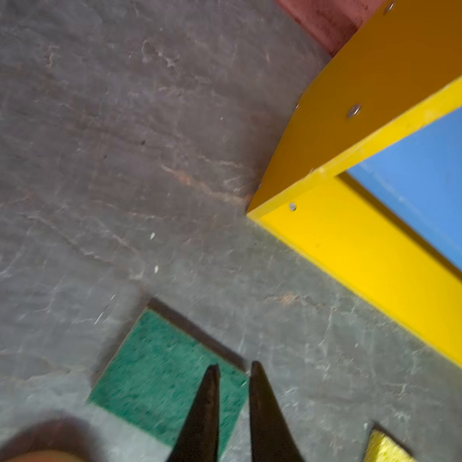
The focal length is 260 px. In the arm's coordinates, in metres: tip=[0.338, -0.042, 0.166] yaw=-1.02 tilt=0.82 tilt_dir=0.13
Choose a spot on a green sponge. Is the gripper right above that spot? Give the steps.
Green sponge: pixel (146, 387)
Where the gripper would land: (164, 339)
Gap right in the picture: about -0.011 m
Gap up in the picture: about -0.033 m
Picture right, in the arm's axes = (cos(yaw), sin(yaw)) = (cos(-1.02), sin(-1.02)) = (0.523, -0.852)
Picture up, in the arm's axes = (-sin(yaw), cos(yaw)) = (0.852, 0.523)
Move = gap right * picture right + gap up * picture up = -0.011 * (0.523, -0.852) + (-0.033) * (0.852, 0.523) = (-0.034, -0.008) m
New position = tip + move = (0.338, -0.042) + (-0.034, -0.008) = (0.304, -0.050) m
Length of the move = sqrt((-0.034)^2 + (-0.008)^2) = 0.035 m
Lined up (within 0.02 m)? 0.035 >= 0.02, so no
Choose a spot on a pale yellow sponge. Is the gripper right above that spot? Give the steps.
Pale yellow sponge: pixel (385, 445)
Where the gripper would land: (164, 339)
Gap right in the picture: about 0.241 m
Gap up in the picture: about -0.112 m
Picture right, in the arm's axes = (cos(yaw), sin(yaw)) = (cos(-1.02), sin(-1.02)) = (0.523, -0.852)
Picture up, in the arm's axes = (-sin(yaw), cos(yaw)) = (0.852, 0.523)
Move = gap right * picture right + gap up * picture up = 0.241 * (0.523, -0.852) + (-0.112) * (0.852, 0.523) = (0.031, -0.264) m
New position = tip + move = (0.338, -0.042) + (0.031, -0.264) = (0.369, -0.306) m
Length of the move = sqrt(0.031^2 + (-0.264)^2) = 0.266 m
Lined up (within 0.02 m)? 0.266 >= 0.02, so no
